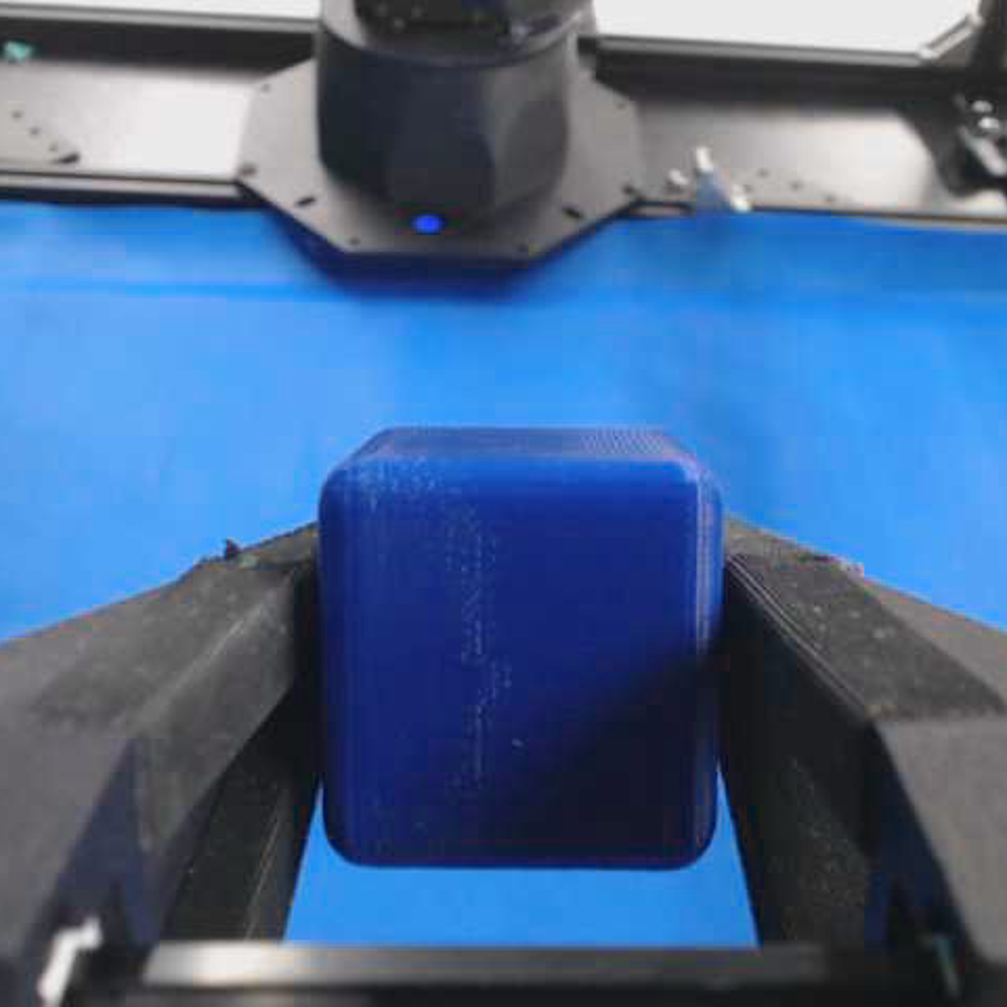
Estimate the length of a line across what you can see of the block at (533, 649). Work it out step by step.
True size ≈ 3.8 cm
Opposite edges: (319, 649), (714, 649)
Size in the image = 714 − 319 = 395 px
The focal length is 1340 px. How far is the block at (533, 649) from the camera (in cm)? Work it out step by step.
Distance from the camera = focal length × true size / size in the image = 1340 × 3.8 / 395 = 12.9 cm
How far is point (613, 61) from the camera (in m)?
0.789
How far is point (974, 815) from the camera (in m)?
0.087
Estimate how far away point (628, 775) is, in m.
0.129
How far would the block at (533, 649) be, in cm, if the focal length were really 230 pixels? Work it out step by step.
Distance from the camera = focal length × true size / size in the image = 230 × 3.8 / 395 = 2.2 cm
